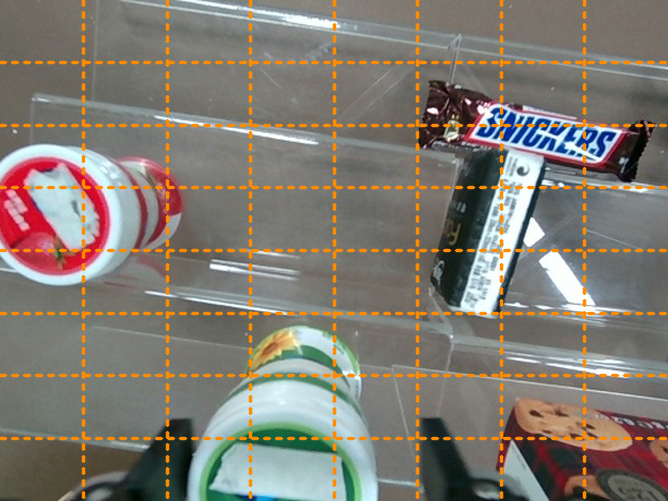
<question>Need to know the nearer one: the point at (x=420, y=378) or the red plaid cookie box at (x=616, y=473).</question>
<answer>the red plaid cookie box at (x=616, y=473)</answer>
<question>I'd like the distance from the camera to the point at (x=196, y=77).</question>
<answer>roughly 34.5 cm</answer>
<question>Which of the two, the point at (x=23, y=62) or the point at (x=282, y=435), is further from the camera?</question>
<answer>the point at (x=23, y=62)</answer>
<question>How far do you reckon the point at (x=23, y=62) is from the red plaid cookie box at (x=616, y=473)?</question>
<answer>roughly 42.0 cm</answer>
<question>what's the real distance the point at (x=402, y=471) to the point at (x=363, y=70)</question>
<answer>roughly 25.8 cm</answer>
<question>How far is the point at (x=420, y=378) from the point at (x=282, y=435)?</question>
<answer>roughly 11.0 cm</answer>
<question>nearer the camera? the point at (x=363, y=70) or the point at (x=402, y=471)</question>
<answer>the point at (x=402, y=471)</answer>
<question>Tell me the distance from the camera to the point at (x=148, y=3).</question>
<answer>roughly 33.9 cm</answer>
